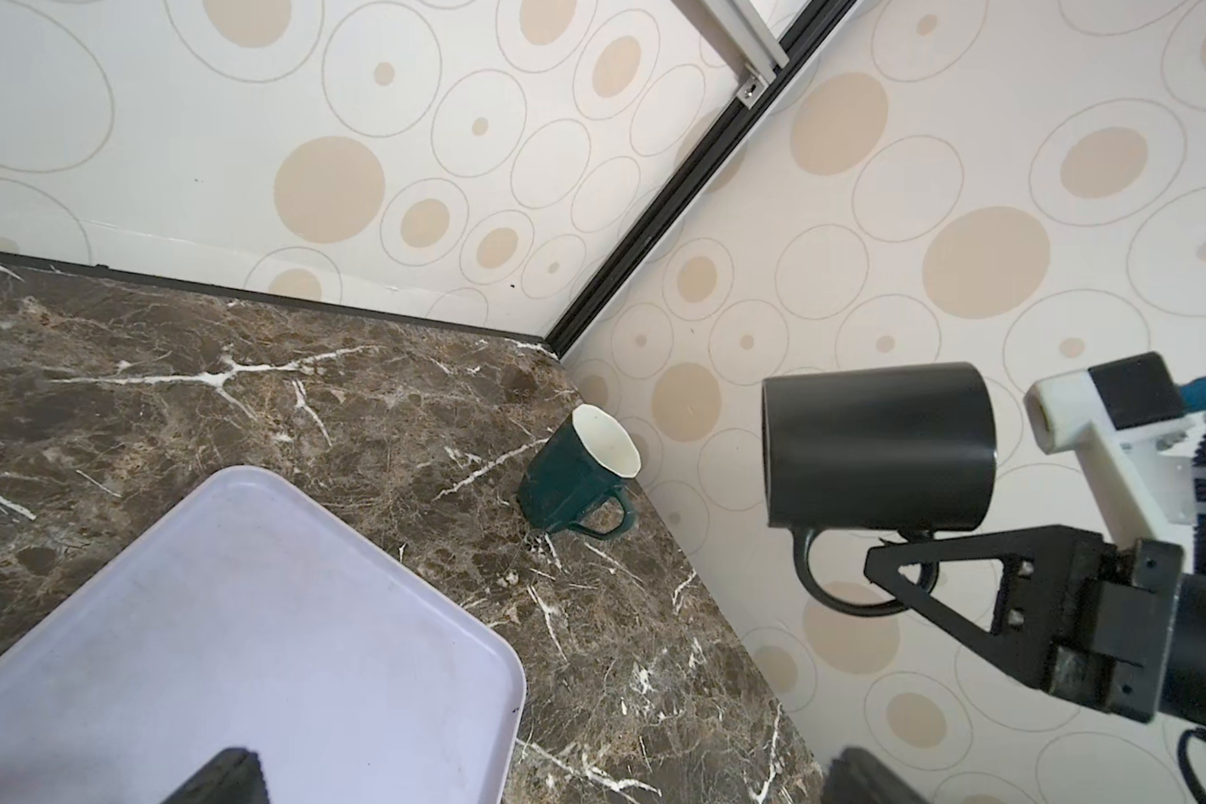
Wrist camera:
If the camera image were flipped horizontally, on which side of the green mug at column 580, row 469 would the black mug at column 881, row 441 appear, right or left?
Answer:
Left
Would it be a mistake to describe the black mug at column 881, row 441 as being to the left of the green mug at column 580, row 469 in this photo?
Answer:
Yes
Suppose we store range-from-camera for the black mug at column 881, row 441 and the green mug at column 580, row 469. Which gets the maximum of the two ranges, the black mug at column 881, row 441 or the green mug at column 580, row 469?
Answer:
The green mug
